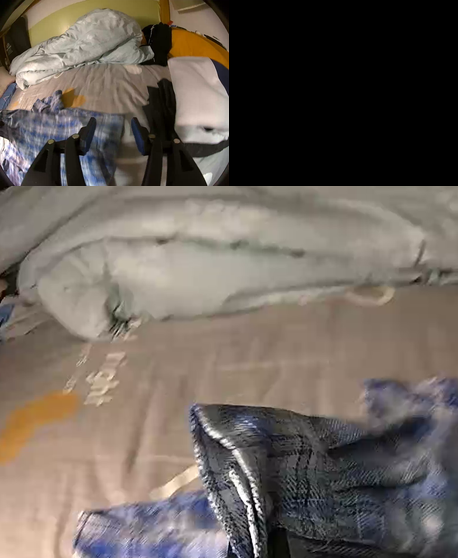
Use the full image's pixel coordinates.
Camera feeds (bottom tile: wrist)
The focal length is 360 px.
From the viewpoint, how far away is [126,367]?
44.9 centimetres

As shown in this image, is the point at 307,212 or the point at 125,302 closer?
the point at 307,212

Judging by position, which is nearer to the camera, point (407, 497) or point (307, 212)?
point (407, 497)

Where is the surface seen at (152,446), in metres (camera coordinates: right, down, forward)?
(-0.072, 0.069, 0.330)

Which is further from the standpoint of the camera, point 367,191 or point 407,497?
point 367,191

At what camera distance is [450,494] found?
0.159 meters

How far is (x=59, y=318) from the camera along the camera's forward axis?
532 mm

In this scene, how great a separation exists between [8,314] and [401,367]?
0.741m

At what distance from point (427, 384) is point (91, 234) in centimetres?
49.1

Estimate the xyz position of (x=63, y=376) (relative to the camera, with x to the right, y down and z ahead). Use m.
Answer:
(-0.234, -0.002, 0.471)

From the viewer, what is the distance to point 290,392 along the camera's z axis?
35.0 cm

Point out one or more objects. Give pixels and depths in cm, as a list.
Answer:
- rolled-up duvet (313,226): 43.3 cm
- bed (254,376): 38.2 cm

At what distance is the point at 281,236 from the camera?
44.1 centimetres

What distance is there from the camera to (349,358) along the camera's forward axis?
368mm

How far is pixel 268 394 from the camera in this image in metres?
0.355

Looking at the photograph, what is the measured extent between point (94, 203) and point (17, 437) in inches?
15.41

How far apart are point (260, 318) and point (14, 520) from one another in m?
0.374

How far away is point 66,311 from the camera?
1.703ft
